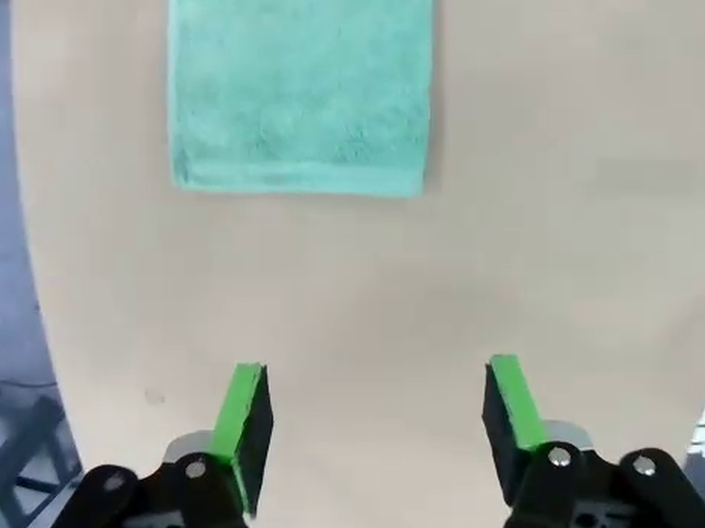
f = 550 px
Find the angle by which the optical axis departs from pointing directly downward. 21 deg
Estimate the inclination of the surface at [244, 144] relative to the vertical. 90 deg
